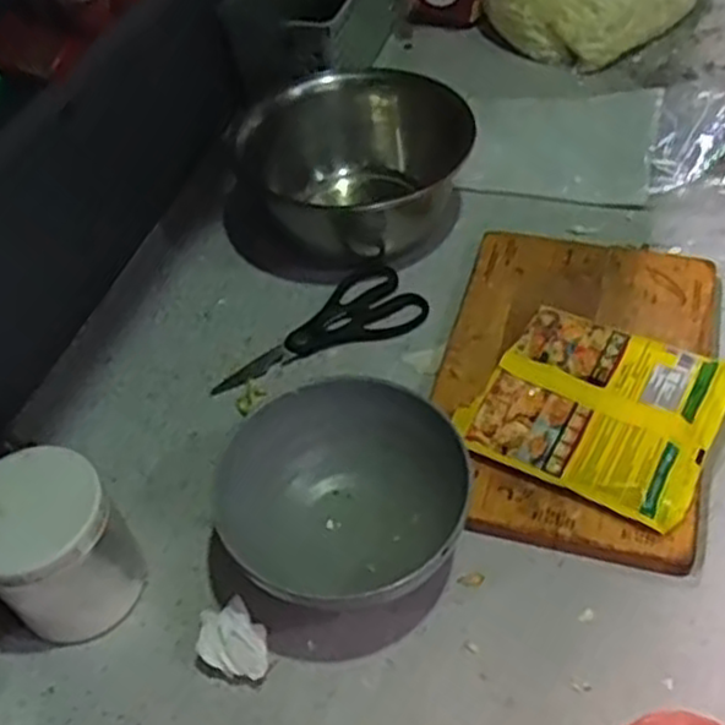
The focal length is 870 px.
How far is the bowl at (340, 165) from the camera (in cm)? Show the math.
Edge pixels: (233, 144), (474, 144)
Actual span across the line of sight ≈ 22.2 cm
Span in pixels = 474 − 233 = 241 px
Depth = focal length × actual span ÷ span in pixels = 870 × 22.2 ÷ 241 = 80.1 cm
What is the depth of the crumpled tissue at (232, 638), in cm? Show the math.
Edge pixels: (234, 595), (234, 677)
Actual span across the line of sight ≈ 5.2 cm
Span in pixels = 677 − 595 = 82 px
Depth = focal length × actual span ÷ span in pixels = 870 × 5.2 ÷ 82 = 55.2 cm
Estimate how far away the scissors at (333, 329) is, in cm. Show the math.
Edge pixels: (211, 389), (425, 319)
Actual span across the line of sight ≈ 19.2 cm
Span in pixels = √((425 − 211)² + (389 − 319)²) = 225 px
Depth = focal length × actual span ÷ span in pixels = 870 × 19.2 ÷ 225 = 74.2 cm
